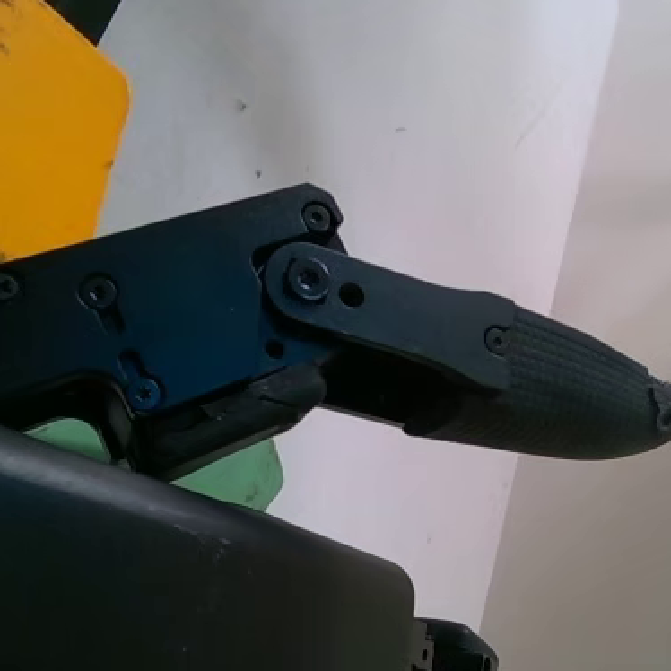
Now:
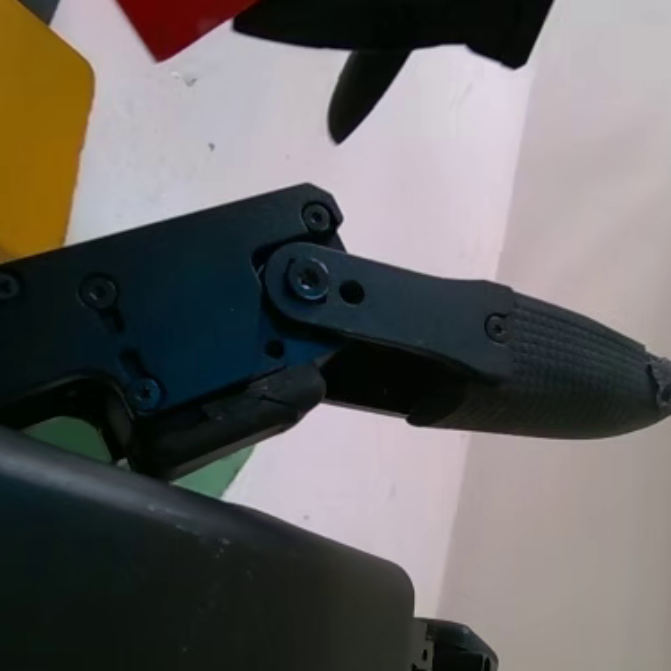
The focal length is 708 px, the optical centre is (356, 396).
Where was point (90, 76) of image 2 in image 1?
[124, 89]
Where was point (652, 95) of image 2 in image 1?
out of view
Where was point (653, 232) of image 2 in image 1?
out of view
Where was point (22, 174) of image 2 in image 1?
[44, 188]
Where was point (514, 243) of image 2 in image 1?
[570, 280]
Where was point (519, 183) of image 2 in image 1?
[575, 227]
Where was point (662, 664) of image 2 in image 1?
out of view
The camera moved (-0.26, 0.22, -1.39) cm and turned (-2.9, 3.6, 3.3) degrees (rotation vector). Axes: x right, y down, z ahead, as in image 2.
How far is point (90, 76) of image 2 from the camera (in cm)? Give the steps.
Match in image 1: (124, 89)
Lens distortion: small
With the camera's turn undone = (124, 89) rotated by (2.9, -3.6, -3.3) degrees = (48, 53)
Disparity in x = 48 − 90 = -42 px
Pixels from centre = 48 − 356 = -308 px
Depth = (focal length × move right − pixels from centre × move ahead) / disparity = (708 × (-0.26) − (-308) × (-1.39)) / (-42) = (-184.08 − 428.12) / (-42) = -612.2 / (-42) = 14.6 cm
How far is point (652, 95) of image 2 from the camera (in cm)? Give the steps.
Match in image 1: out of view, so can't triangulate
Depth by eye ≈ 85.1 cm
